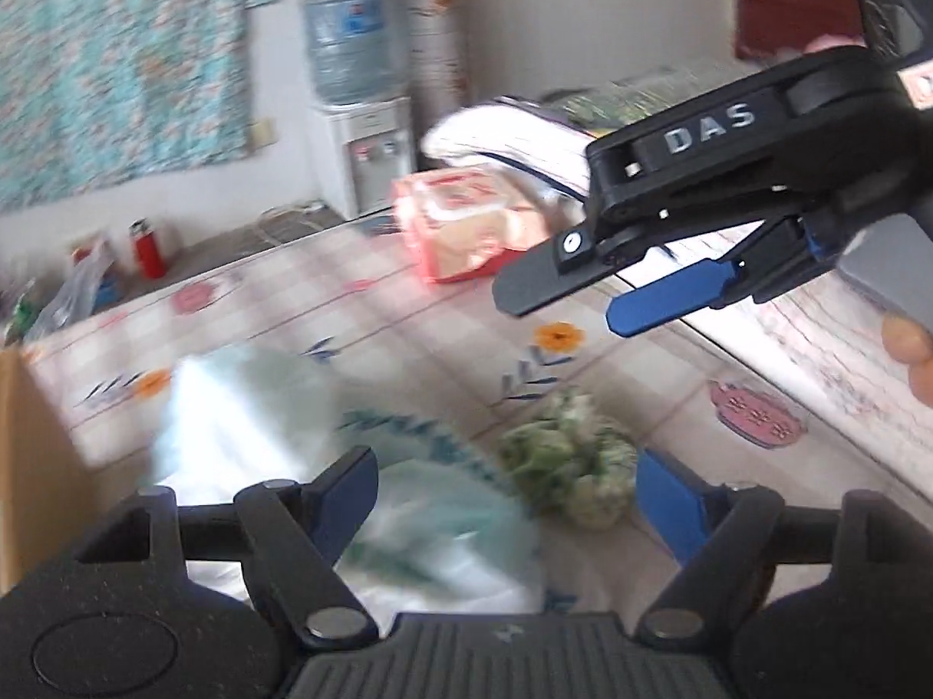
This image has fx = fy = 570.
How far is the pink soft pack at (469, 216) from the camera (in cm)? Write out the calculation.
Real span ~ 11.6 cm
Endpoints: (404, 242), (526, 195)
Span in the image = sqrt((526 - 404)**2 + (242 - 195)**2) = 131 px
Distance from the camera = focal length * real span / span in the image = 570 * 11.6 / 131 = 50.5 cm
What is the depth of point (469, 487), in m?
0.239
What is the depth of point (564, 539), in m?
0.282
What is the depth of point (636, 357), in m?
0.411
